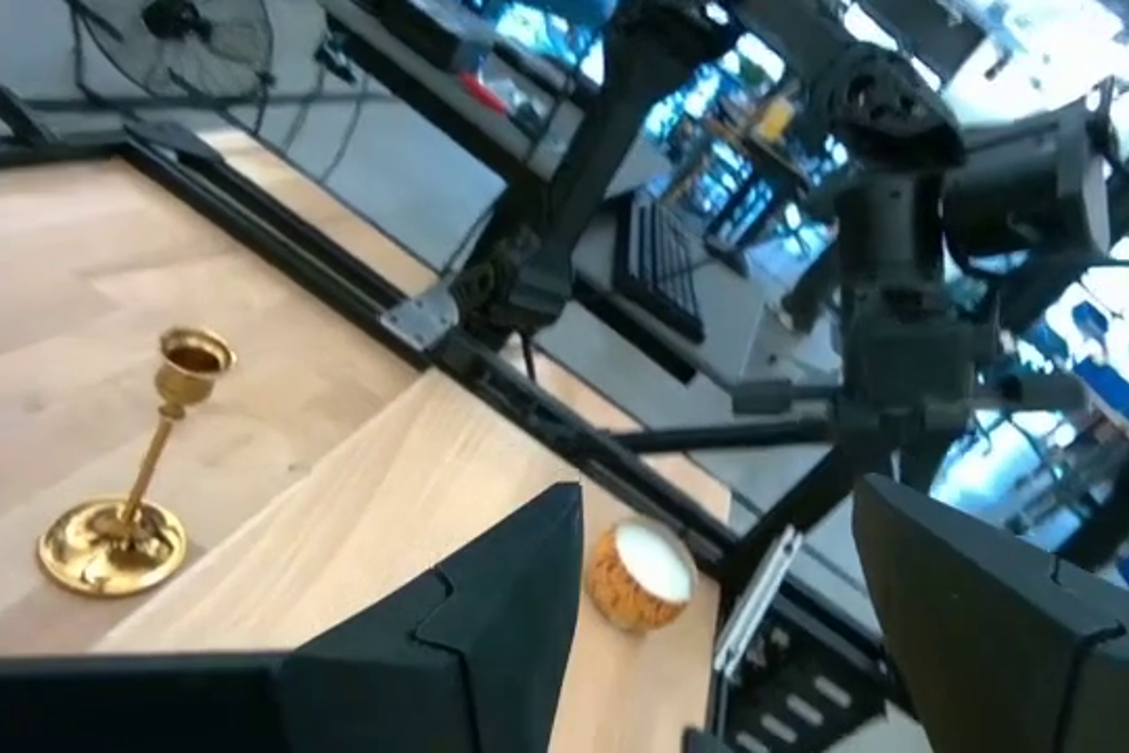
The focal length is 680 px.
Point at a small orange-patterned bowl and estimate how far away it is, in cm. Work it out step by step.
Pixel: (642, 572)
Edges: (600, 537), (678, 615)
Apparent size = √((678 − 600)² + (615 − 537)²) = 110 px
Actual size ≈ 6.0 cm
Depth = focal length × actual size / apparent size = 680 × 6.0 / 110 = 37.1 cm
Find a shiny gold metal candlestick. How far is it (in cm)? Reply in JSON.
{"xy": [113, 544], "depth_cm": 38.1}
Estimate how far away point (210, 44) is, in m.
2.191
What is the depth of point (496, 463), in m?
0.415
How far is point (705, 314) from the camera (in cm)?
109.3
